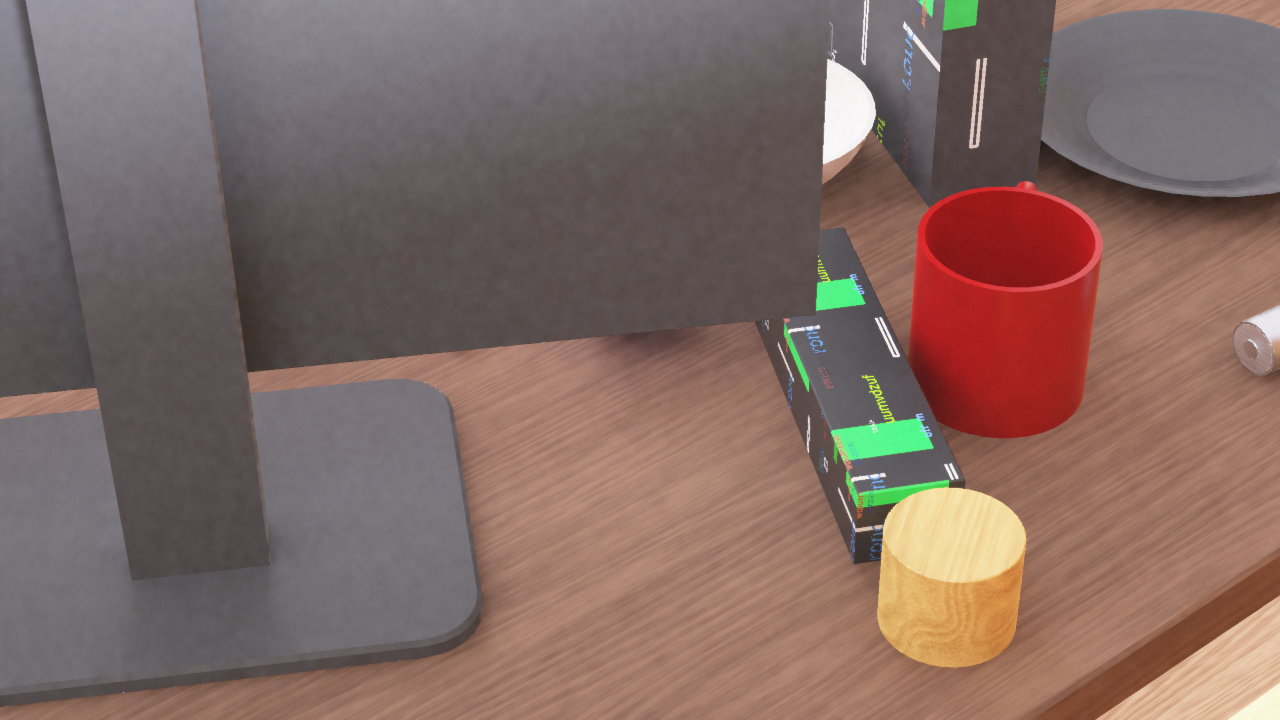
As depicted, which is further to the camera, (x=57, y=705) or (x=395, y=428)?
(x=395, y=428)

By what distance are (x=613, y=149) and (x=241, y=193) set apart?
0.458 feet

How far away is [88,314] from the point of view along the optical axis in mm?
896

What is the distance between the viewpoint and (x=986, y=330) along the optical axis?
1025 millimetres

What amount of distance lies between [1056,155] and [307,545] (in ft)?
1.505

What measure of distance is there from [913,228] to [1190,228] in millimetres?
134

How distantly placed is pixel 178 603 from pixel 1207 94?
0.615 metres

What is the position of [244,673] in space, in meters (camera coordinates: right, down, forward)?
(-0.152, 0.121, 0.942)

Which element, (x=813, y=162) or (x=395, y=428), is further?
(x=395, y=428)

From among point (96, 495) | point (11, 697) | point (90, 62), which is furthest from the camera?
point (96, 495)

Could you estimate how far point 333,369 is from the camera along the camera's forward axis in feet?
3.610

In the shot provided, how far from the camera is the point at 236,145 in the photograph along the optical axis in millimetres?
893

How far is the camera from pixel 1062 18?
1.345m

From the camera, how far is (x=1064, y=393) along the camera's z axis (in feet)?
3.461

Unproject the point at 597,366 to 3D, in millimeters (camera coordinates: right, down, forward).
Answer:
(-19, 3, 1101)

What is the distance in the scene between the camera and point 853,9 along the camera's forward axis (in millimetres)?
1246

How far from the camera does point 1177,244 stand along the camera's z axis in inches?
46.17
